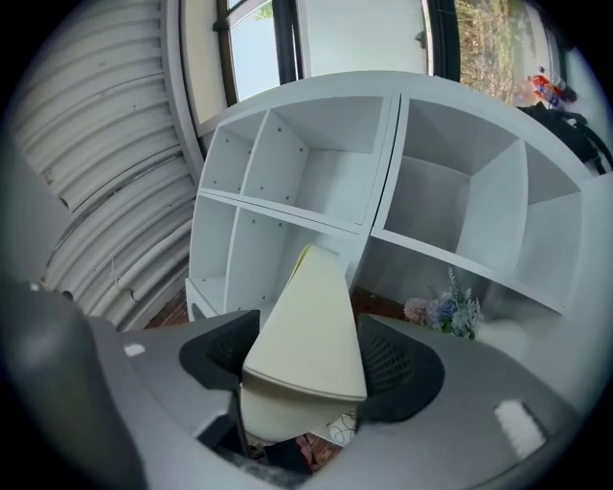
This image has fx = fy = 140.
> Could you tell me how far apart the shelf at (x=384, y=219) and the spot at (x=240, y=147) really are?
That's roughly 25.9 inches.
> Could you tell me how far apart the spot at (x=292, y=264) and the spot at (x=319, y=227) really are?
That's roughly 13.6 inches.
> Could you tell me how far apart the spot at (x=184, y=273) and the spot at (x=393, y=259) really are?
That's roughly 62.1 inches.
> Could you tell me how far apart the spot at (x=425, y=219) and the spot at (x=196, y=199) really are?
That's roughly 34.6 inches.
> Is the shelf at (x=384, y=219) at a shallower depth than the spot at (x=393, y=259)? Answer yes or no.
Yes
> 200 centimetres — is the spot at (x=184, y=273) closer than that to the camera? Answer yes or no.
Yes
